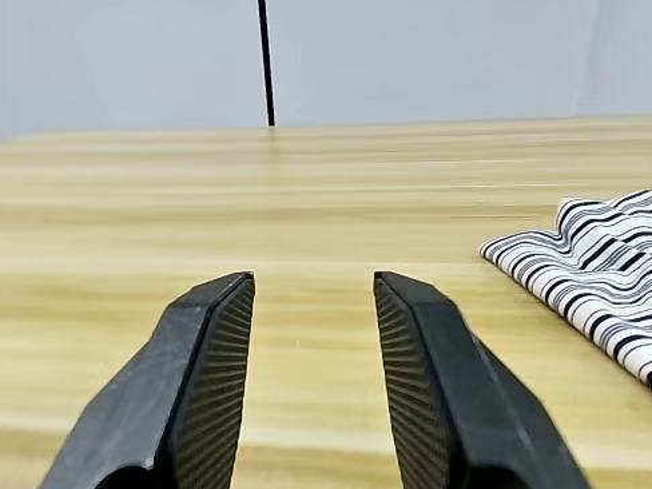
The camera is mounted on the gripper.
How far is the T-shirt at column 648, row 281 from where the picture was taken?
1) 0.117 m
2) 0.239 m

2

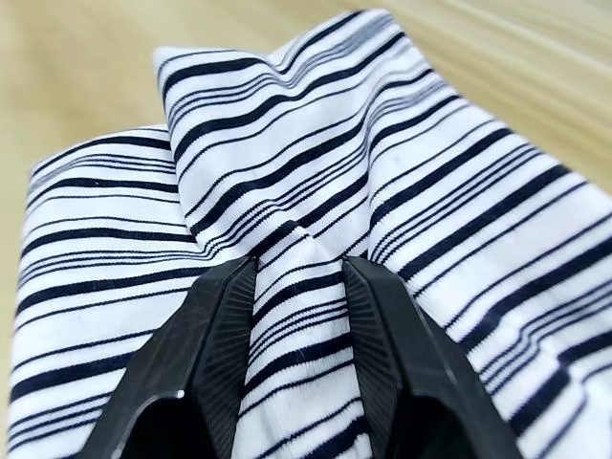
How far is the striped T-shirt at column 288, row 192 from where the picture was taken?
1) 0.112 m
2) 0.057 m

1

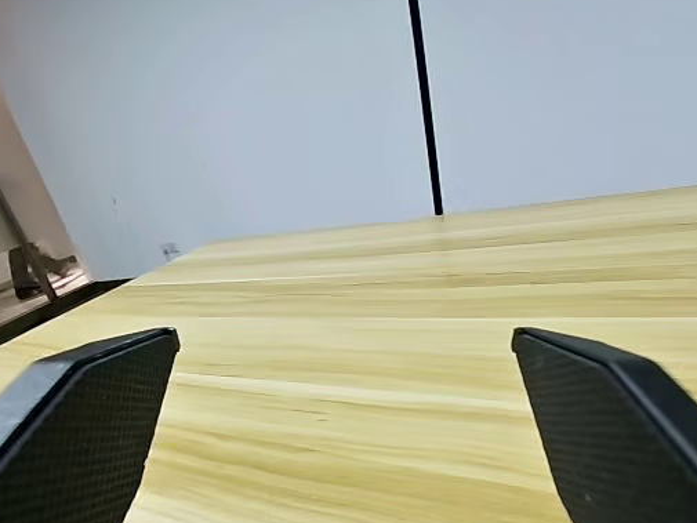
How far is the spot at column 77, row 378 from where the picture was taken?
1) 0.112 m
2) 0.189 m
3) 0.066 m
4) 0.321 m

3

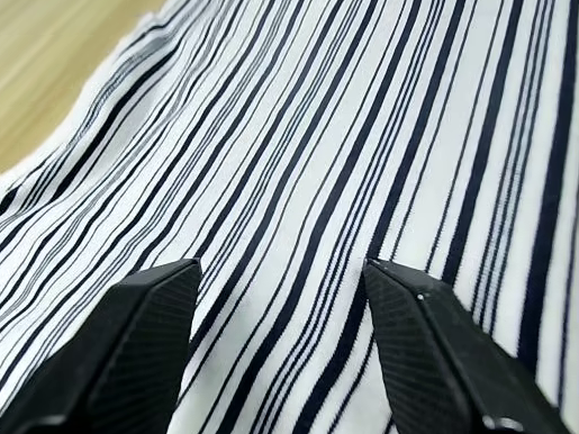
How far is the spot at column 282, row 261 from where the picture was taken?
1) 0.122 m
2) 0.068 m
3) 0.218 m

1

